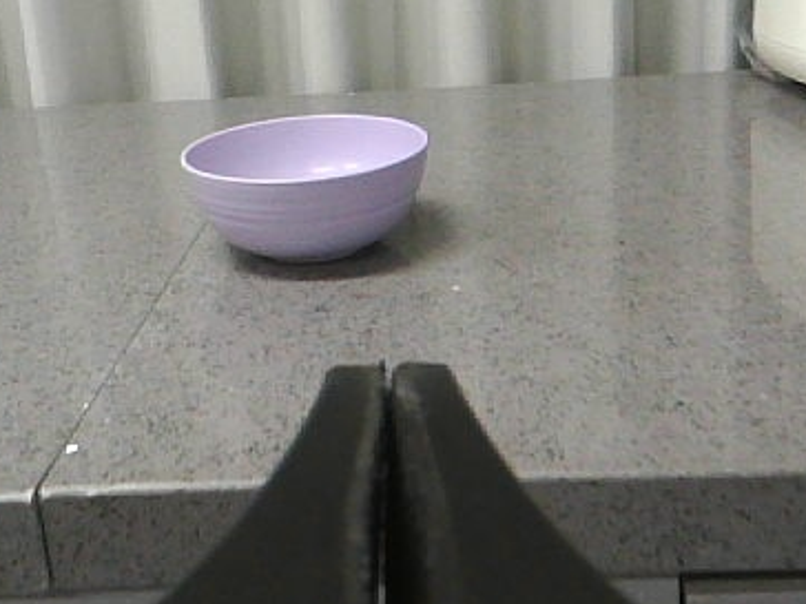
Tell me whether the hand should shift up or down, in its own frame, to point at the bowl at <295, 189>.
Down
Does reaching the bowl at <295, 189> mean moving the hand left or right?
Left
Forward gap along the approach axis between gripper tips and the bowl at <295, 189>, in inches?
Approximately 15.2 in
